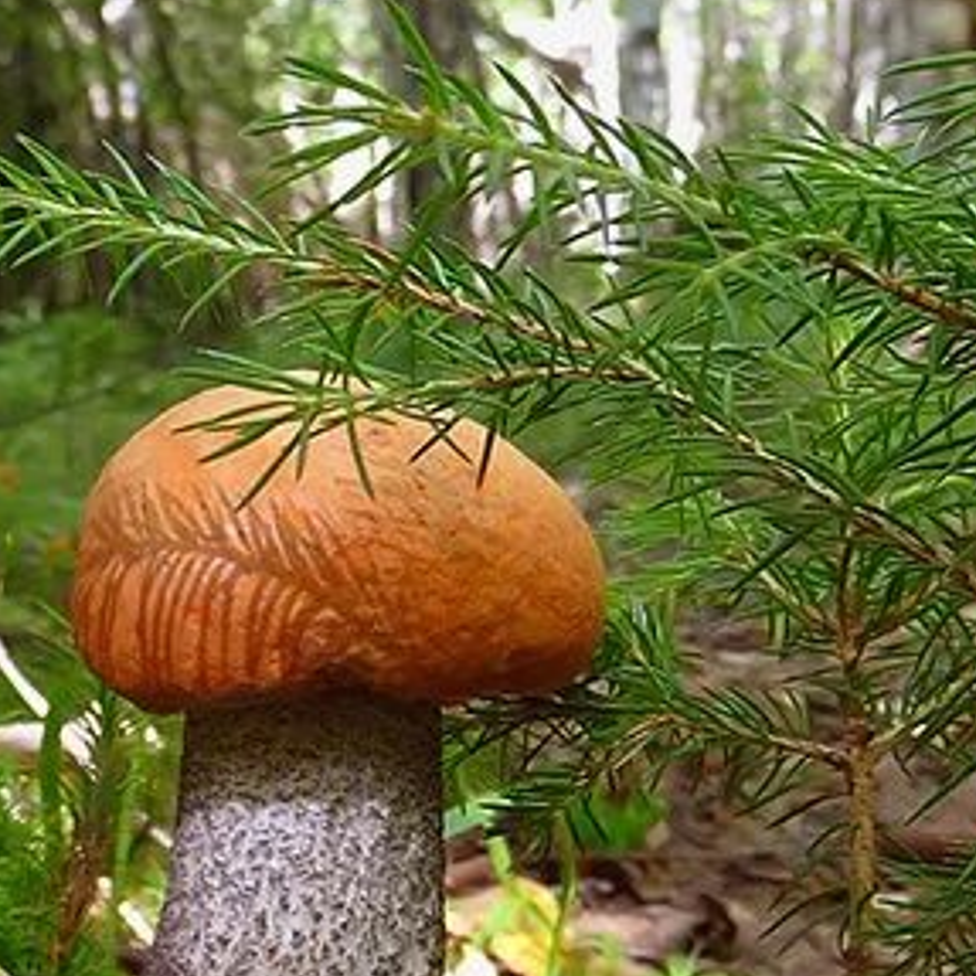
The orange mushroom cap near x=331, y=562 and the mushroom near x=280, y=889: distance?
0.058 m
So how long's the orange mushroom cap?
0.071 m
